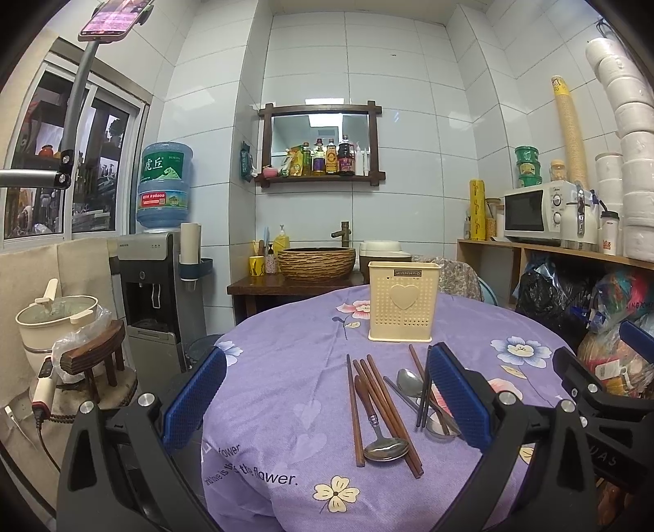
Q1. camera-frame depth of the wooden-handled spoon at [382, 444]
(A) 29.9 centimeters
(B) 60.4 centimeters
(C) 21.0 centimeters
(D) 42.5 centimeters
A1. (C) 21.0 centimeters

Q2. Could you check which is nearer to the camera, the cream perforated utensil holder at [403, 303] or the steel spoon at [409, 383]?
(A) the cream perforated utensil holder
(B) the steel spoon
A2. (B) the steel spoon

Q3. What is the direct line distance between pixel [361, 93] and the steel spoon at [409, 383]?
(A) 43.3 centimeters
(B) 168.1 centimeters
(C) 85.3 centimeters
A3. (B) 168.1 centimeters

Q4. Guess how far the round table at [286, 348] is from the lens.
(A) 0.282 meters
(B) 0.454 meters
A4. (B) 0.454 meters

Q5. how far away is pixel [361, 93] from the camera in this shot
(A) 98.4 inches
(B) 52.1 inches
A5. (B) 52.1 inches

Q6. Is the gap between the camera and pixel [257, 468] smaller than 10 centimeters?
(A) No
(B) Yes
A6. (A) No

